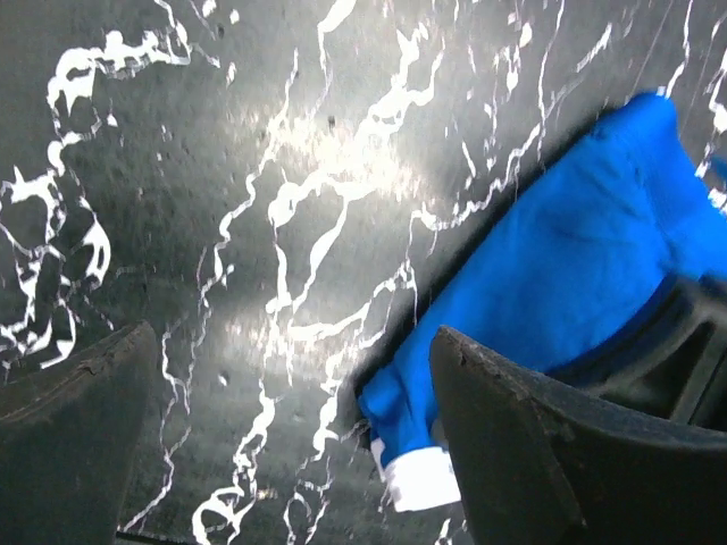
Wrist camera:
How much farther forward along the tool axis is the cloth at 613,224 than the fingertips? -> 3.8 in along the approach axis.
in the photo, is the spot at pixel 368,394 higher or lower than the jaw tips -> In the photo, the spot at pixel 368,394 appears lower than the jaw tips.
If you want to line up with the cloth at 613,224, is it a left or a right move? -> Should be right.
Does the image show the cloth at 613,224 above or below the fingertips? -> The cloth at 613,224 appears above the fingertips in the image.
